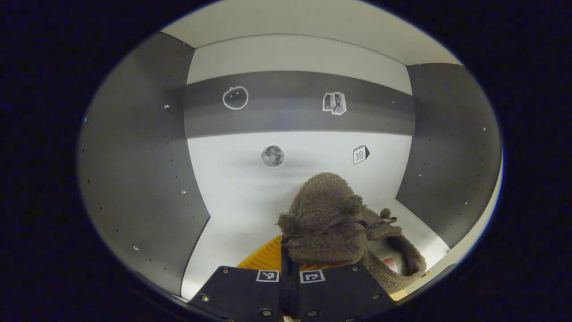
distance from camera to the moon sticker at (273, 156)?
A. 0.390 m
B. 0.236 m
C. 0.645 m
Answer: B
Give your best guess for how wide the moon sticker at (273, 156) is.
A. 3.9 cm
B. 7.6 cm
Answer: A
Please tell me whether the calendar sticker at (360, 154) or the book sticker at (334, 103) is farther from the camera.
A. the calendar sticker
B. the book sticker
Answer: A
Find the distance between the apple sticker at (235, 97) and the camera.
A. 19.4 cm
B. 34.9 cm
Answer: A
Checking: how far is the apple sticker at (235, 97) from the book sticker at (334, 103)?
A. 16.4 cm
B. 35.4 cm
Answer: A
